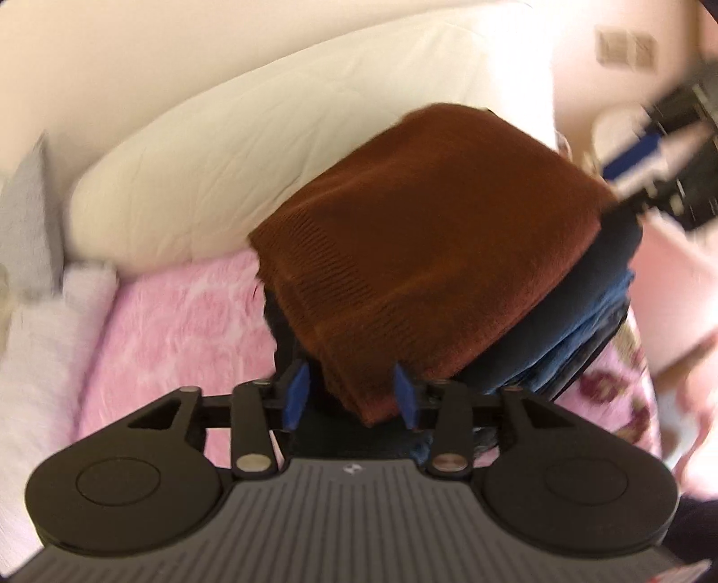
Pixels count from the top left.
Checking: how far is the pink fluffy blanket at (179,332) from my camera right now? A rough figure will do. Reply in plain English.
Its depth is about 0.54 metres.
How much is the distance from the pink fluffy blanket at (179,332) to the point at (283,41)? A rough figure will do. Reply in plain English.
About 0.53 metres apart.
Give the depth of the point at (220,56) relative to the camera. A rough figure will do. Reply in plain English.
It's roughly 0.43 metres from the lens.
The point at (92,398) — depth? A rough figure will do. Reply in plain English.
About 0.54 metres.
Quick one: the point at (235,16) or the point at (277,404), which is farther out from the camera? Reply in plain English.
The point at (235,16) is deeper.
Compute the norm of the vector from the point at (220,56) to the point at (235,16). A rough figure will do. Reply in plain English.
~0.08 metres
Where along the depth axis is the point at (283,41), counting from the camera? A rough figure will do. Reply in plain English.
It's 0.42 metres away.
